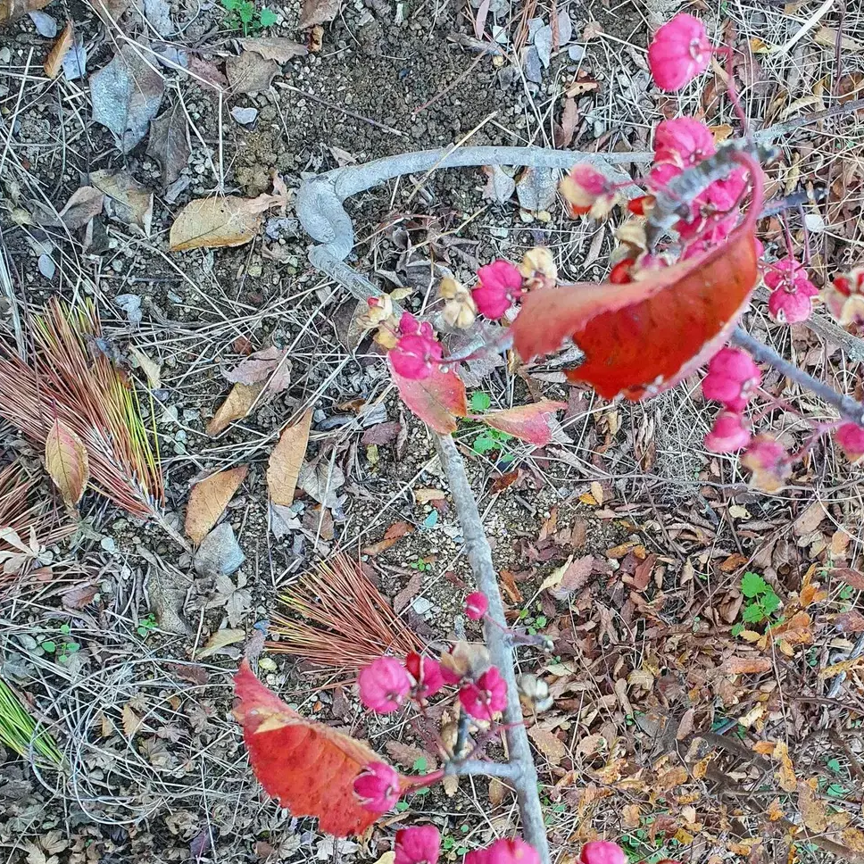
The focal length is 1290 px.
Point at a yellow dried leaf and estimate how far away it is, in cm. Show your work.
Pixel: (220, 221)
Endpoints: (170, 236), (283, 202)
Size in the image = sqrt((283 - 170)^2 + (236 - 202)^2) = 118 px
Real size ≈ 10.0 cm
Distance = focal length * real size / size in the image = 1290 * 10.0 / 118 = 109.3 cm
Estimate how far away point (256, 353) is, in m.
1.120
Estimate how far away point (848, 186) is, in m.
1.184
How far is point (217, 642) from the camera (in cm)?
113.6
